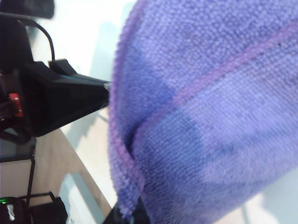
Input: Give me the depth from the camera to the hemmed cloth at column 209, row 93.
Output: 0.106 m
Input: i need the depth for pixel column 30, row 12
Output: 0.187 m
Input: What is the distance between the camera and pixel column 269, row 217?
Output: 0.150 m
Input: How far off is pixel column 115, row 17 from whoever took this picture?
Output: 0.294 m
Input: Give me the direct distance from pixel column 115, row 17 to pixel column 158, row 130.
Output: 0.232 m
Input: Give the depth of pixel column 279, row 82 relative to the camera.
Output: 0.098 m
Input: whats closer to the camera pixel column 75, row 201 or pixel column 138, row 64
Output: pixel column 138, row 64
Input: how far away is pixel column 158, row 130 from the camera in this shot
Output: 0.116 m
